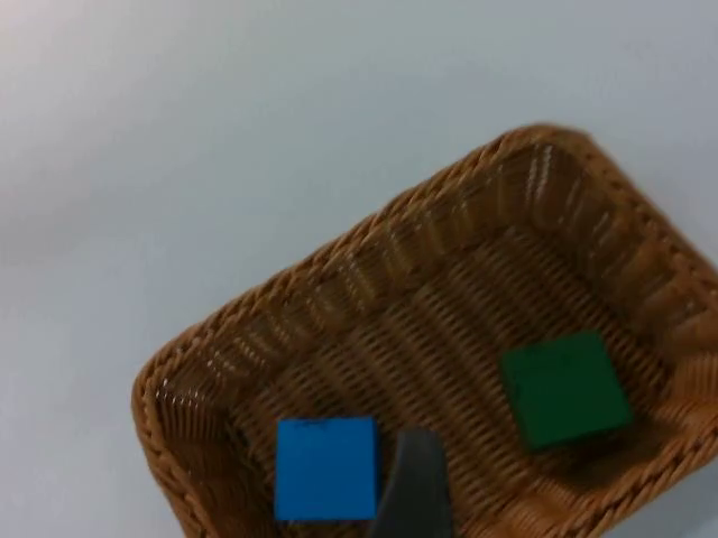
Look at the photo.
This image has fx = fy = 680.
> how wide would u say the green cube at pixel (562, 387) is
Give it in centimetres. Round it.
5 centimetres or so.
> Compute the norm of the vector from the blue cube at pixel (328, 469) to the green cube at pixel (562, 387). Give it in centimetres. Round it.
Looks like 12 centimetres.
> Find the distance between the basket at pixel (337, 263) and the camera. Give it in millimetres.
Somewhere near 375 millimetres.
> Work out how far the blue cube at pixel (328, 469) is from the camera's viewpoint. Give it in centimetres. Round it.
Somewhere near 34 centimetres.
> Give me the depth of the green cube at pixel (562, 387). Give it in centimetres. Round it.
I'd estimate 34 centimetres.
